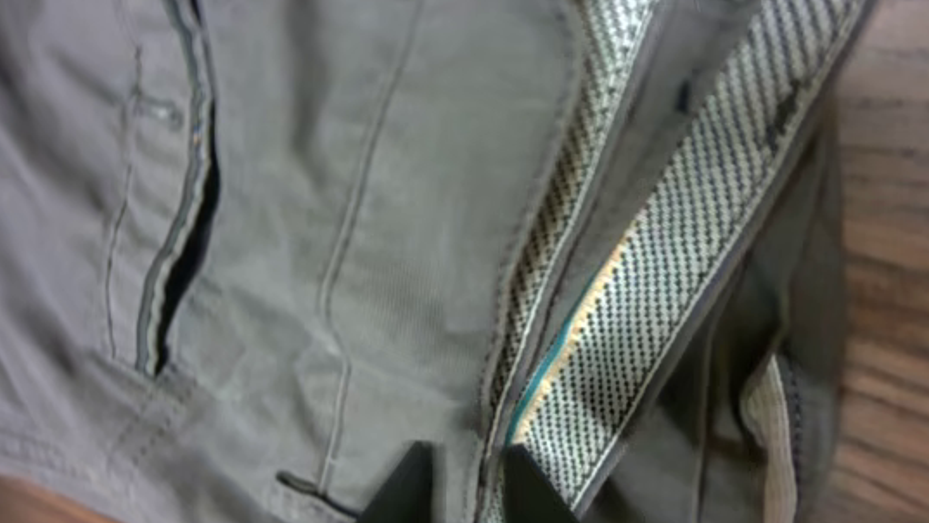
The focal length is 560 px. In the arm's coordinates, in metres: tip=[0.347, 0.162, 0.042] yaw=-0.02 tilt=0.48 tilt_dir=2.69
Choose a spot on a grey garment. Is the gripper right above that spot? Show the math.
Grey garment: at (253, 139)
Going straight down, the gripper lands at: (542, 379)
Gap right in the picture ~ -0.094 m
Gap up in the picture ~ 0.053 m
Picture right, in the arm's axes = (cos(yaw), sin(yaw)) = (cos(-0.02), sin(-0.02)) = (1.000, -0.020)
Picture up, in the arm's axes = (-sin(yaw), cos(yaw)) = (0.020, 1.000)
Move = gap right * picture right + gap up * picture up = -0.094 * (1.000, -0.020) + 0.053 * (0.020, 1.000) = (-0.093, 0.055) m
Goal = tip + move = (0.347, 0.162) + (-0.093, 0.055) = (0.254, 0.217) m
Length of the move = sqrt((-0.093)**2 + 0.055**2) = 0.108 m
Lined up (within 0.02 m)? 0.108 >= 0.02, so no
